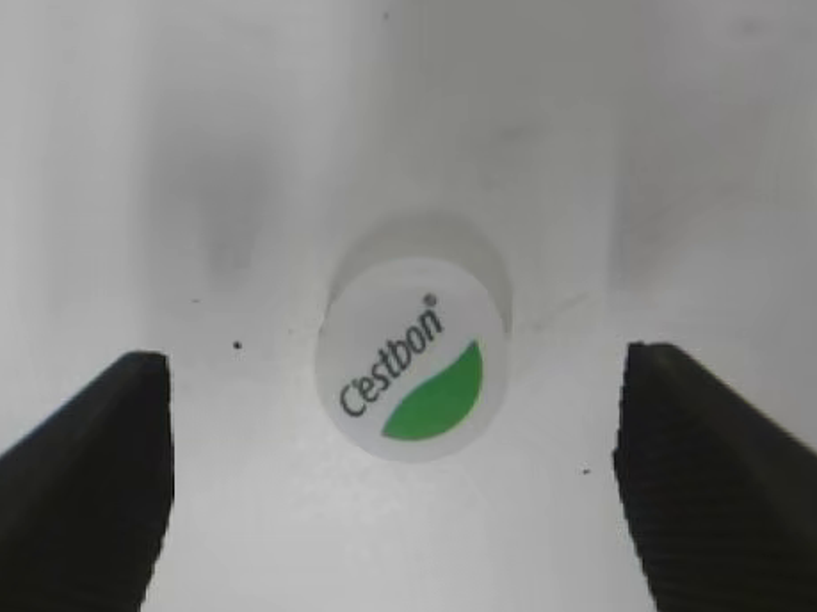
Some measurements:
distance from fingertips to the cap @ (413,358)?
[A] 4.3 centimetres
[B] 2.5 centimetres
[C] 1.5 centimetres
C
